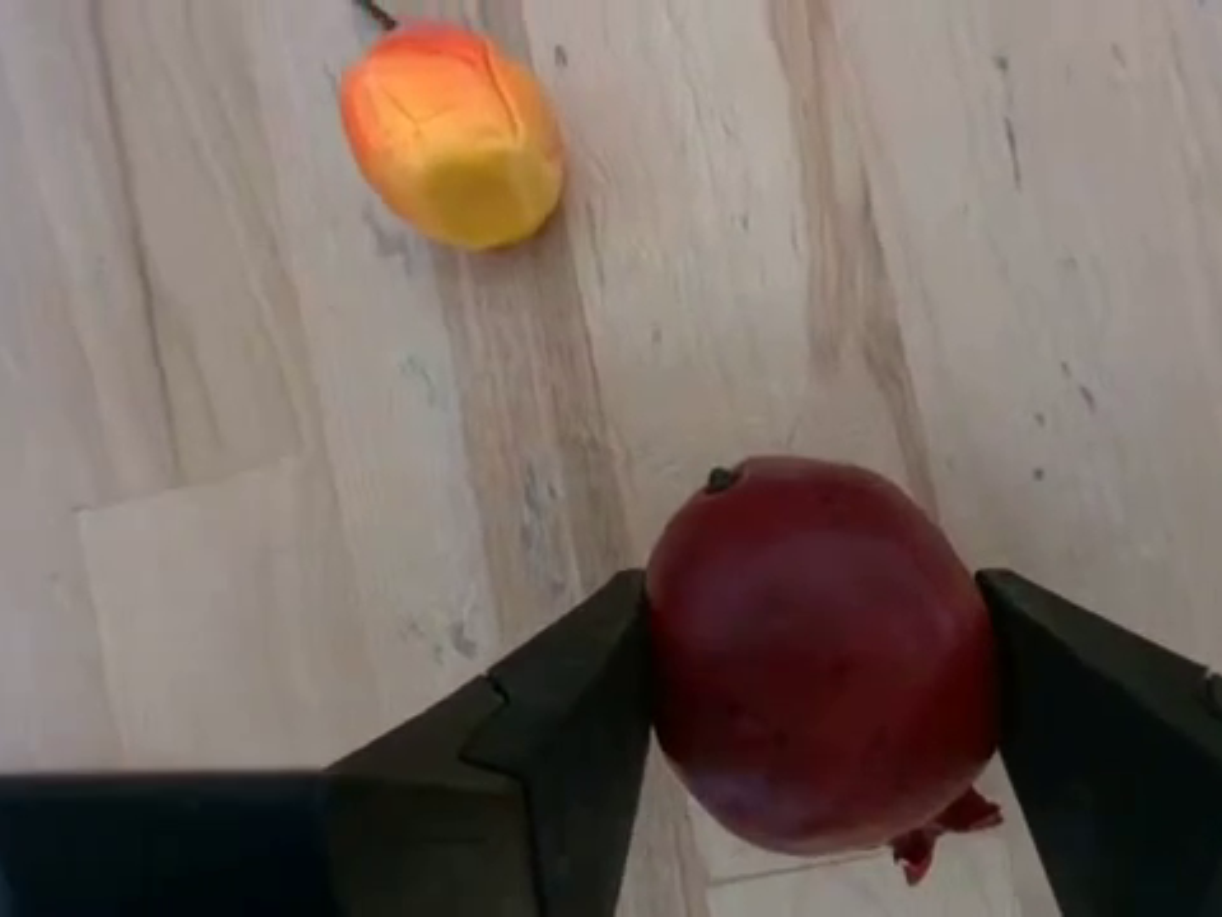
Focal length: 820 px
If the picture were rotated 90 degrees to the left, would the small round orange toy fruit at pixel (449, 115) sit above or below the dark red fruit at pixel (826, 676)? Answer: below
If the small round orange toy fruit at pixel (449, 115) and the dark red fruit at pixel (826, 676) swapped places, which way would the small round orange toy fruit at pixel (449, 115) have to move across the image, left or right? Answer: right
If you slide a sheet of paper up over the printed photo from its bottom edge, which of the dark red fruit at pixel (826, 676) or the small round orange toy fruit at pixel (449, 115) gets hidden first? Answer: the dark red fruit
